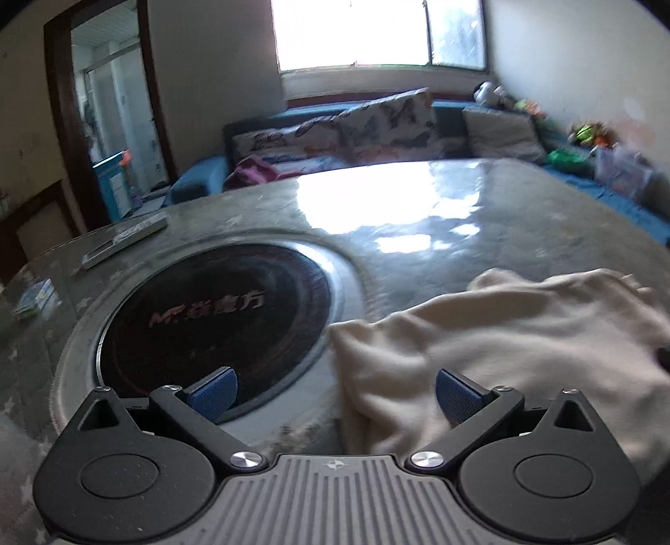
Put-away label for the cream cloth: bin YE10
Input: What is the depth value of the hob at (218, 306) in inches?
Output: About 10.2 inches.
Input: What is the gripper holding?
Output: Nothing; it looks empty.
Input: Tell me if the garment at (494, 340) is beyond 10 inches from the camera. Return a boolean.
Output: False
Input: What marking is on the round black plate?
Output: It has reddish lettering, including Chinese characters, across it.
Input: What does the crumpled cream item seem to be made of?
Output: It seems to be made of soft fabric.
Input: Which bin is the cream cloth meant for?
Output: Bin YE10
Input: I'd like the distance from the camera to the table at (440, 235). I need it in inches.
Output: About 12.3 inches.
